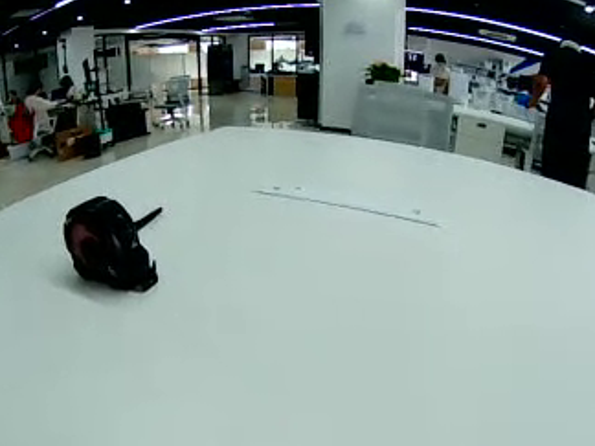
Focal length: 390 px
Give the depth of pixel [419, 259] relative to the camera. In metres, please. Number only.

0.441

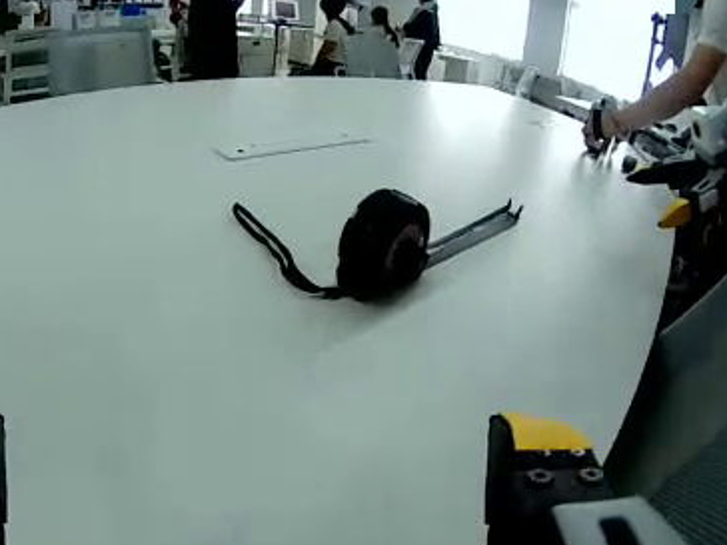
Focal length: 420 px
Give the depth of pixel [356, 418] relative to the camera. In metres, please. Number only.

0.262

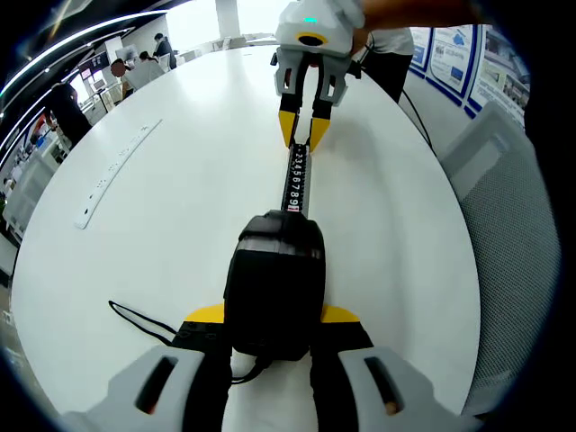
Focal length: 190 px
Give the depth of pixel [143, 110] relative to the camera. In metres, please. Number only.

0.405

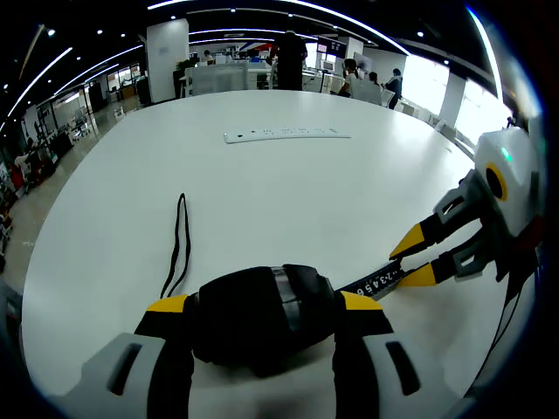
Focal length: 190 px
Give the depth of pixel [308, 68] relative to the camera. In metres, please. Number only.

2.796

